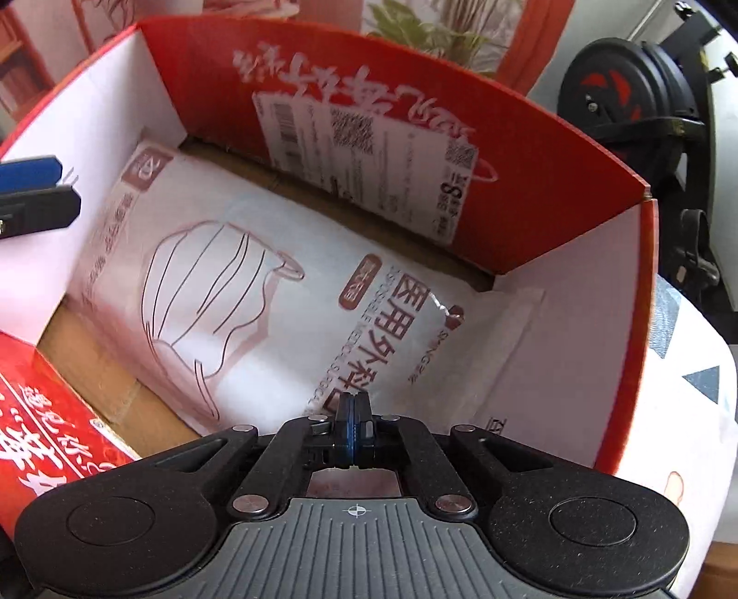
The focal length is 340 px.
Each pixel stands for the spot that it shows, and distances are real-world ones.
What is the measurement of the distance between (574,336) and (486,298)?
6.3cm

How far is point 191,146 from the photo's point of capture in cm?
22.8

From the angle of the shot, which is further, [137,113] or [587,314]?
[137,113]

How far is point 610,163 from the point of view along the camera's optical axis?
0.095 meters

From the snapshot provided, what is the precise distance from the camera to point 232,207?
16.6cm

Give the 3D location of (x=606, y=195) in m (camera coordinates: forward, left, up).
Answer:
(0.107, -0.106, 0.053)

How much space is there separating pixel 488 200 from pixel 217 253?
0.136 m

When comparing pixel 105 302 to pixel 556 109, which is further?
pixel 556 109

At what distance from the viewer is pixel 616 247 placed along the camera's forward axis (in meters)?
0.110

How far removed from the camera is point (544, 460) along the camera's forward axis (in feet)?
0.220

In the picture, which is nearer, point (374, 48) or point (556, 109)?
point (374, 48)

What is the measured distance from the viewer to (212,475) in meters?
0.065

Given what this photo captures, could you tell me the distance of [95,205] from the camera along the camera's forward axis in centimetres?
18.0

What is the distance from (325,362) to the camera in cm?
15.8

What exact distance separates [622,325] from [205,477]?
13.1cm

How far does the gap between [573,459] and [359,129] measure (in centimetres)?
16.5

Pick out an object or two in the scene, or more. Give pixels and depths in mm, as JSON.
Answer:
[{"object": "bag", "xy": [258, 295], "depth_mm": 161}, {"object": "box", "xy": [622, 295], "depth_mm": 98}]

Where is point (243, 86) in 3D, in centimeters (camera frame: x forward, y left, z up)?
(15.4, 6.1, 13.2)
